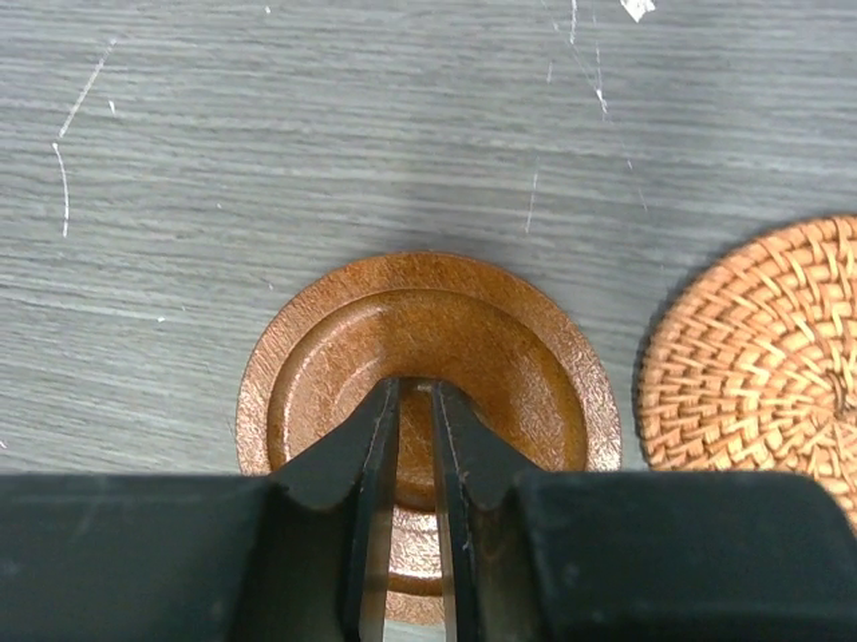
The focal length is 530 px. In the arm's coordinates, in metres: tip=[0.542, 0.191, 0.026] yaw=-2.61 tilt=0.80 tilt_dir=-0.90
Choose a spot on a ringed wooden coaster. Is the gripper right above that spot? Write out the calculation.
Ringed wooden coaster: at (421, 317)
Going straight down, the gripper lands at: (413, 389)
Gap right in the image ≈ 0.003 m
Gap up in the image ≈ 0.020 m
Image right, in the arm's axes = (cos(yaw), sin(yaw)) = (cos(-2.61), sin(-2.61)) = (-0.862, -0.507)
Image up, in the arm's axes = (-sin(yaw), cos(yaw)) = (0.507, -0.862)
Move = gap right · image right + gap up · image up = 0.003 · (-0.862, -0.507) + 0.020 · (0.507, -0.862) = (0.008, -0.019) m
Target = tip + move = (0.542, 0.191) + (0.008, -0.019) = (0.550, 0.172) m
Length of the move = √(0.008² + (-0.019)²) = 0.021 m
Lined up (within 0.02 m)? 0.021 ≥ 0.02, so no
